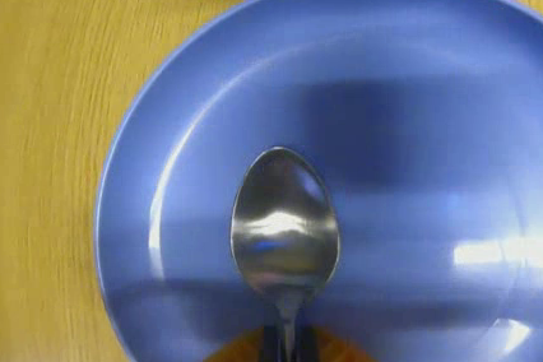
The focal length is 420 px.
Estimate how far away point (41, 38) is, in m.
0.229
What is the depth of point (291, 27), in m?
0.149
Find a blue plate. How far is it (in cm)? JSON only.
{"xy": [463, 125], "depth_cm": 14.0}
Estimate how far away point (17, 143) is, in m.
0.225
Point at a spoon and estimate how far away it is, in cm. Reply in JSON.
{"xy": [287, 230], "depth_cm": 14.6}
